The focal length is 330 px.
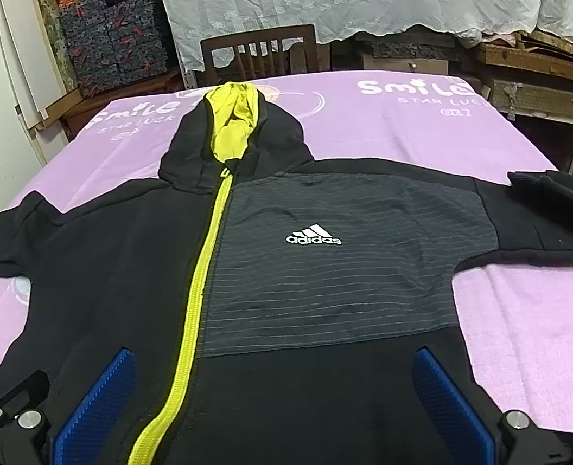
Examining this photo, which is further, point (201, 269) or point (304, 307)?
point (201, 269)

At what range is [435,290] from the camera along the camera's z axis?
0.216 m

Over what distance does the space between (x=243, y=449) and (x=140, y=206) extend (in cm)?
27.4

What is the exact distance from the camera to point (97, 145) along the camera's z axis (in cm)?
53.9

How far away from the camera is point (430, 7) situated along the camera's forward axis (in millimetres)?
909

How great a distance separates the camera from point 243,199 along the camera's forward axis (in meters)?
0.319

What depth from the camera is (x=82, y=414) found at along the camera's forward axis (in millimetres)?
65

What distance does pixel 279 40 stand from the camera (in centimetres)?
89.6

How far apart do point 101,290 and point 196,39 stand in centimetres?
109.2

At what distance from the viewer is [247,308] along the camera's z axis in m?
0.223

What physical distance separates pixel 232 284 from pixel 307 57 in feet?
2.940

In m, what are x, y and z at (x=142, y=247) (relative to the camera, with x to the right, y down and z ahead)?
(-0.131, 0.012, 0.284)

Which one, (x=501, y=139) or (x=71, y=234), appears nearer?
(x=71, y=234)

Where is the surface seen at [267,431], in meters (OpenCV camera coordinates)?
(-0.010, 0.107, 0.157)

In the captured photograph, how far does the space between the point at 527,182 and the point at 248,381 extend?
0.329 m

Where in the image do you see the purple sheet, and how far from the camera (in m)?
(548, 335), 0.178 m

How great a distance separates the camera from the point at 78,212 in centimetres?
35.0

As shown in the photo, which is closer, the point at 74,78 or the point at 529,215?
the point at 529,215
